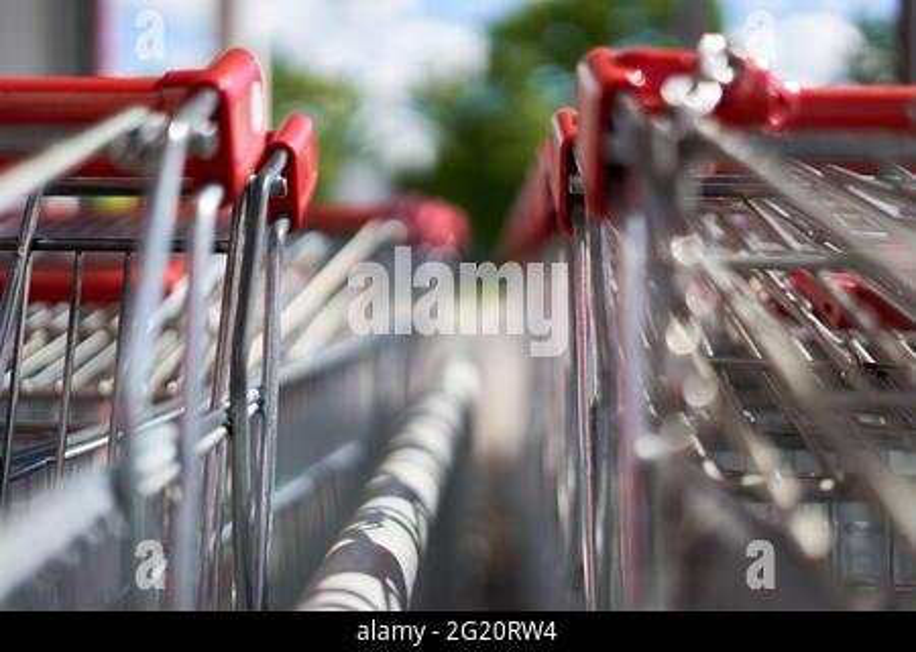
the metal bar located at (243,384) camera range (feet):
4.1
the red plastic grip located at (296,166) width (feet):
0.1
